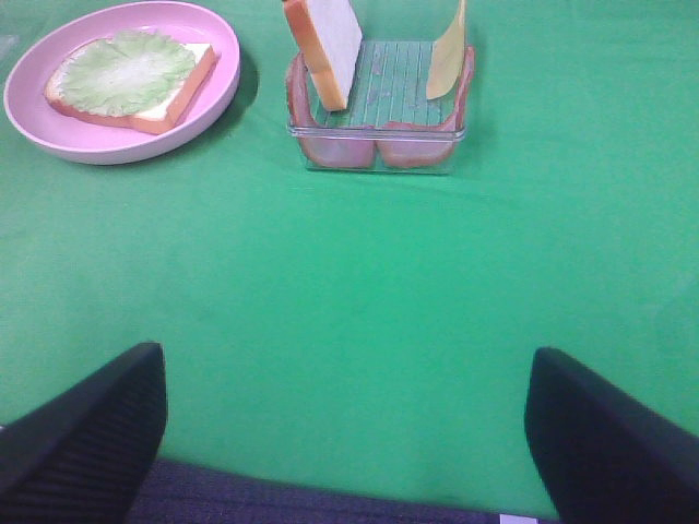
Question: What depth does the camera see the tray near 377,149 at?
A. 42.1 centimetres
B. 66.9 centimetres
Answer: A

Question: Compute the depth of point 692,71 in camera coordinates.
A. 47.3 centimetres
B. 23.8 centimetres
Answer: A

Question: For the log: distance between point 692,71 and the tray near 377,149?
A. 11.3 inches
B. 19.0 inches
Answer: A

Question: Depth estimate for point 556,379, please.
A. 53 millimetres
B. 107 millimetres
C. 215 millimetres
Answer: B

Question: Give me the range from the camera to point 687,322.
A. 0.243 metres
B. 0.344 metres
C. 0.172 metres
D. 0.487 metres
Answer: B

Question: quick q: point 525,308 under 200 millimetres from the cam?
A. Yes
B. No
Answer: B

